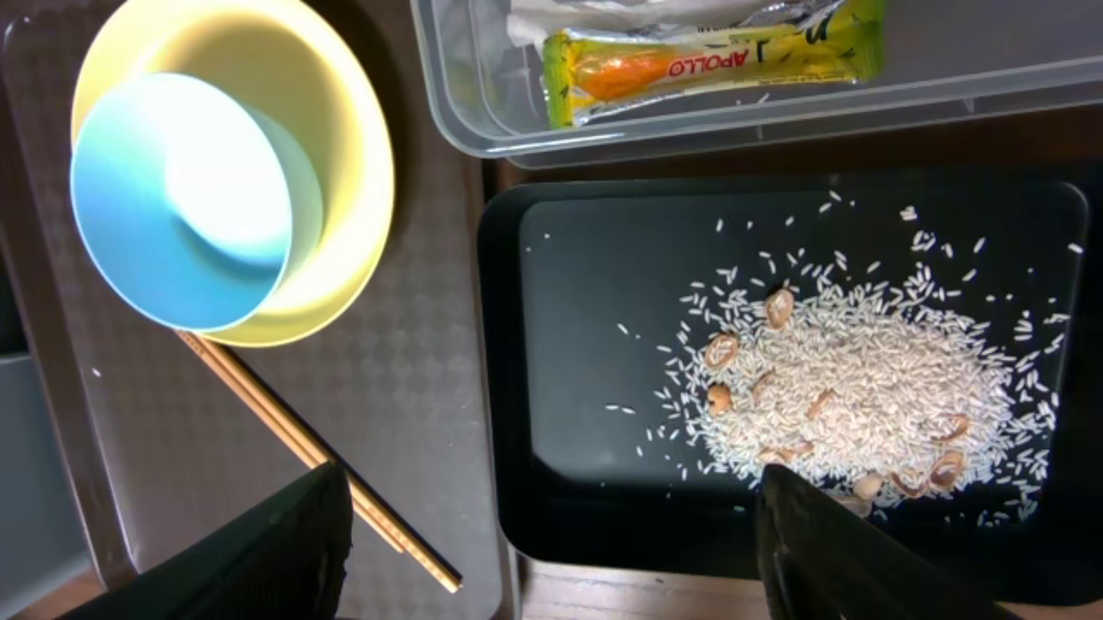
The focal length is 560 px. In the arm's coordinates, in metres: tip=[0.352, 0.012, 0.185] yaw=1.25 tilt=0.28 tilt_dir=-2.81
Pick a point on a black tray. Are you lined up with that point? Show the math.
Black tray: at (595, 248)
Spot straight below the gripper: (615, 300)
Gap right in the picture ~ -0.011 m
Gap up in the picture ~ 0.026 m
Picture right, in the arm's axes = (cos(yaw), sin(yaw)) = (cos(1.25), sin(1.25)) = (0.315, 0.949)
Picture up, in the arm's axes = (-sin(yaw), cos(yaw)) = (-0.949, 0.315)
Move = gap right * picture right + gap up * picture up = -0.011 * (0.315, 0.949) + 0.026 * (-0.949, 0.315) = (-0.028, -0.002) m
Goal = tip + move = (0.352, 0.012) + (-0.028, -0.002) = (0.324, 0.010) m
Distance to move = sqrt((-0.028)**2 + (-0.002)**2) = 0.028 m
Lined up (within 0.02 m)? 0.028 >= 0.02, so no
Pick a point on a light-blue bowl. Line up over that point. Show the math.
Light-blue bowl: at (193, 181)
Spot straight below the gripper: (615, 300)
Gap right in the picture ~ -0.230 m
Gap up in the picture ~ 0.058 m
Picture right, in the arm's axes = (cos(yaw), sin(yaw)) = (cos(1.25), sin(1.25)) = (0.315, 0.949)
Picture up, in the arm's axes = (-sin(yaw), cos(yaw)) = (-0.949, 0.315)
Move = gap right * picture right + gap up * picture up = -0.230 * (0.315, 0.949) + 0.058 * (-0.949, 0.315) = (-0.127, -0.200) m
Goal = tip + move = (0.352, 0.012) + (-0.127, -0.200) = (0.225, -0.188) m
Distance to move = sqrt((-0.127)**2 + (-0.200)**2) = 0.237 m
Lined up to begin with (within 0.02 m)? 0.237 >= 0.02, so no
